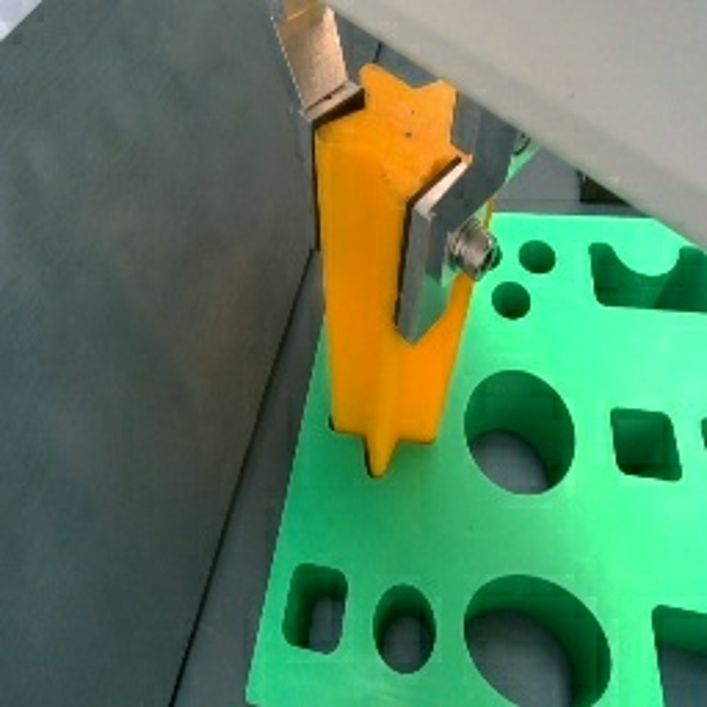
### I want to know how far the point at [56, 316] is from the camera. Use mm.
approx. 223 mm

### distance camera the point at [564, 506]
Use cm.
approx. 19.2 cm

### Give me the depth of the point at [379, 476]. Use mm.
approx. 211 mm

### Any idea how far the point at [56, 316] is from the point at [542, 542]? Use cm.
approx. 25.0 cm

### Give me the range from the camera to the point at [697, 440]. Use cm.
approx. 19.6 cm

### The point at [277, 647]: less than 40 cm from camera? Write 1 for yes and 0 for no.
1

